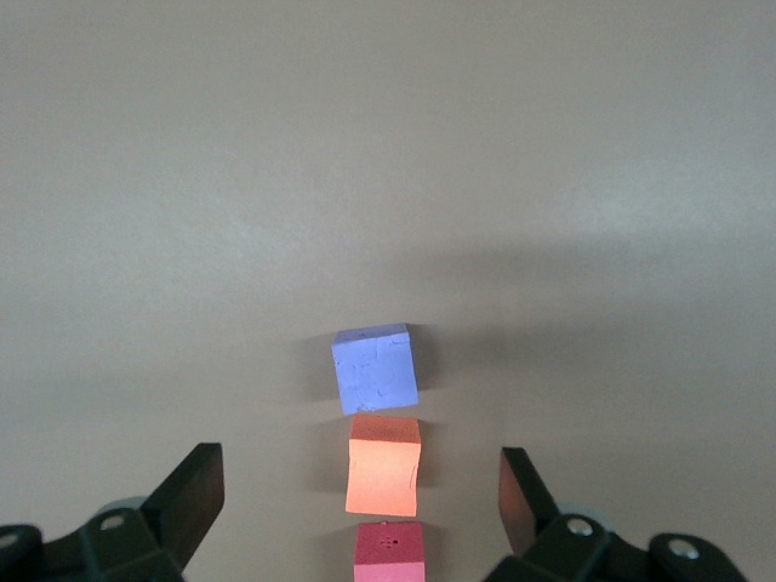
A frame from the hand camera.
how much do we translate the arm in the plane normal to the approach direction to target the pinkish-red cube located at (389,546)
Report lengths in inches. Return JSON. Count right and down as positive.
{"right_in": 0.3, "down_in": 7.1}

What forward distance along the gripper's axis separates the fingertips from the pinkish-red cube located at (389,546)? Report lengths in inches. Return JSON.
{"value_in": 9.3}

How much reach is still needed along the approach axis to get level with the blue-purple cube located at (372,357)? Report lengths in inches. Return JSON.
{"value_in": 8.2}

